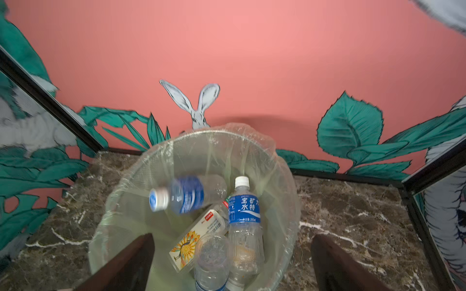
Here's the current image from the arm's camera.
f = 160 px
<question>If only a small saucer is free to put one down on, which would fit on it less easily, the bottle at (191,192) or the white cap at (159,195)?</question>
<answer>The bottle.</answer>
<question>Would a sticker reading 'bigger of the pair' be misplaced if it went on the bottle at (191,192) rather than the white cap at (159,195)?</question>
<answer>No.</answer>
